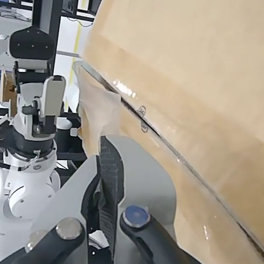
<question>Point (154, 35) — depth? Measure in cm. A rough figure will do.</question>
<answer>21</answer>
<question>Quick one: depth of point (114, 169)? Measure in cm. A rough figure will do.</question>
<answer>10</answer>
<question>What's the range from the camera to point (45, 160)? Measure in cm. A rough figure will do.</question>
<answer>37</answer>
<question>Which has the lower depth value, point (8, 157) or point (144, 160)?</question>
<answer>point (144, 160)</answer>
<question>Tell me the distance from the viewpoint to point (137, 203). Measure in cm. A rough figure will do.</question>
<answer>9</answer>
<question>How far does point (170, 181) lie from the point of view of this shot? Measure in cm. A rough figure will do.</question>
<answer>10</answer>
